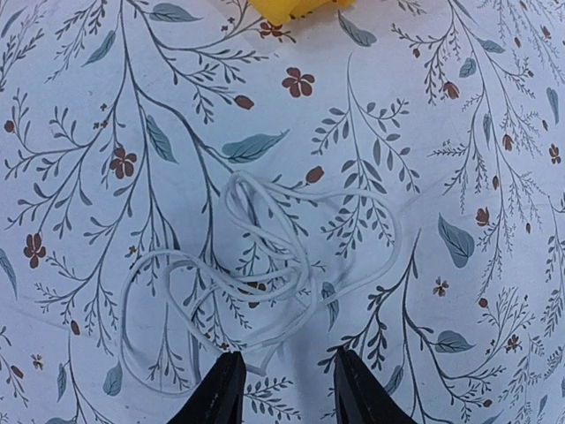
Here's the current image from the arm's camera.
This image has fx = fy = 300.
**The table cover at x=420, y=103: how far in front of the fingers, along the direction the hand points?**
Looks like 9.7 centimeters.

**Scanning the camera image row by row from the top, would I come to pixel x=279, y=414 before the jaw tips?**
No.

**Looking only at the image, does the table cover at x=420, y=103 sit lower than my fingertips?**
No.

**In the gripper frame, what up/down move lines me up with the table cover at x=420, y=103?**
It's 7.7 centimeters up.

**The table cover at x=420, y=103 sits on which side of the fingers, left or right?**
My answer: right.

